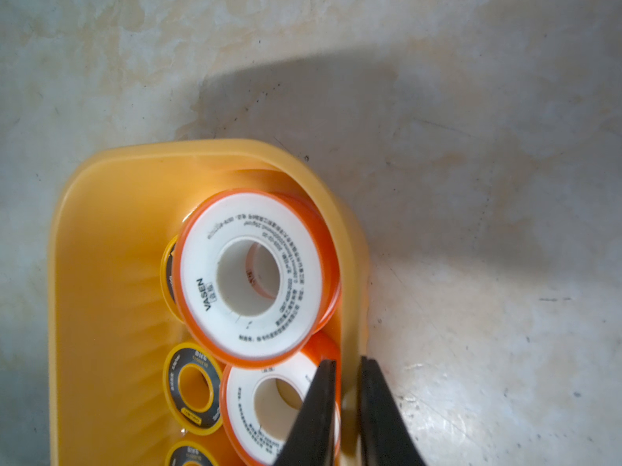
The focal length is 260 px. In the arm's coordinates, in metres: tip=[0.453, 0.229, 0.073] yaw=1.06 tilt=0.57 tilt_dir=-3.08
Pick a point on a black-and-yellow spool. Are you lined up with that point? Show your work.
Black-and-yellow spool: at (192, 378)
Going straight down, the gripper lands at: (371, 321)
Gap right in the picture ≈ -0.117 m
Gap up in the picture ≈ -0.045 m
Picture right, in the arm's axes = (cos(yaw), sin(yaw)) = (cos(1.06), sin(1.06)) = (0.489, 0.872)
Picture up, in the arm's axes = (-sin(yaw), cos(yaw)) = (-0.872, 0.489)
Move = gap right × picture right + gap up × picture up = -0.117 × (0.489, 0.872) + (-0.045) × (-0.872, 0.489) = (-0.018, -0.124) m
Target = tip + move = (0.453, 0.229) + (-0.018, -0.124) = (0.435, 0.105) m
Distance to move = √((-0.018)² + (-0.124)²) = 0.125 m
Lined up (within 0.02 m)? 0.125 ≥ 0.02, so no
